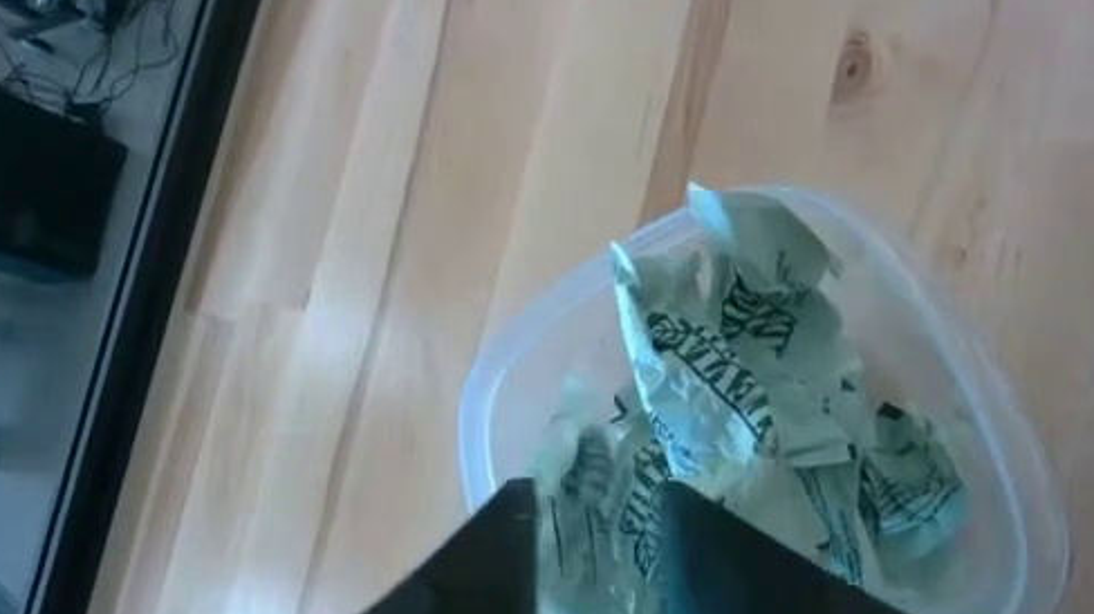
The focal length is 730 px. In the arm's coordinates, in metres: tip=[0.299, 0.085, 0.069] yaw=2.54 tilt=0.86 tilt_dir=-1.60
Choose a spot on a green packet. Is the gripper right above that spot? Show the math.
Green packet: pixel (752, 422)
Going straight down, the gripper lands at: (611, 516)
Offset right in the picture ≈ 0.023 m
Offset up in the picture ≈ 0.012 m
Picture right, in the arm's axes = (cos(yaw), sin(yaw)) = (cos(2.54), sin(2.54)) = (-0.824, 0.566)
Picture up, in the arm's axes = (-sin(yaw), cos(yaw)) = (-0.566, -0.824)
Move = offset right × picture right + offset up × picture up = 0.023 × (-0.824, 0.566) + 0.012 × (-0.566, -0.824) = (-0.026, 0.003) m
Target = tip + move = (0.299, 0.085) + (-0.026, 0.003) = (0.273, 0.088) m
Distance to move = √((-0.026)² + 0.003²) = 0.026 m
Lined up (within 0.02 m)? 0.026 ≥ 0.02, so no
